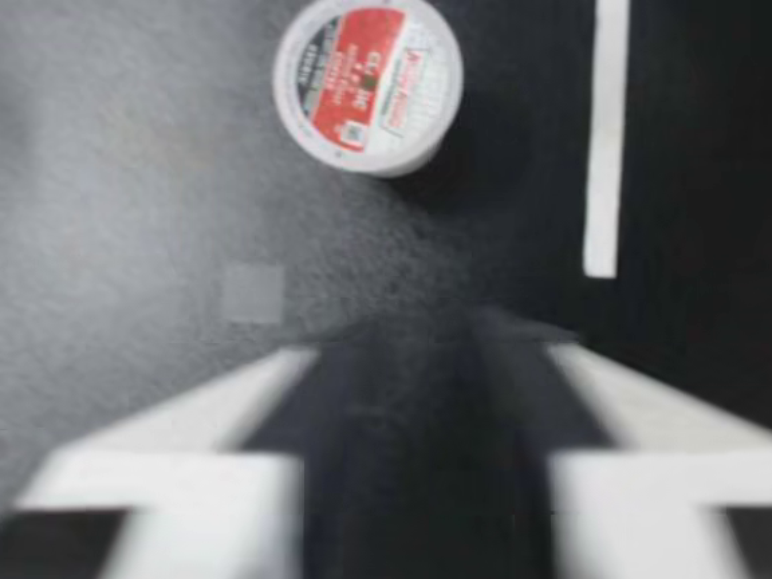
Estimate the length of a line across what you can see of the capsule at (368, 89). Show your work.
Physical size: about 5.0 cm
Edge pixels: (274, 89), (461, 89)
Apparent size = 461 - 274 = 187 px
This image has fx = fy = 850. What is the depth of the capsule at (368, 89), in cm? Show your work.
Depth = focal length * physical size / apparent size = 850 * 5.0 / 187 = 22.7 cm
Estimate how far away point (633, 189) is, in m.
0.254
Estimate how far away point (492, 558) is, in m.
0.255
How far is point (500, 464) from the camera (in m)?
0.256
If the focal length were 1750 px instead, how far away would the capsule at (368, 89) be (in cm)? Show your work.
Depth = focal length * physical size / apparent size = 1750 * 5.0 / 187 = 46.8 cm
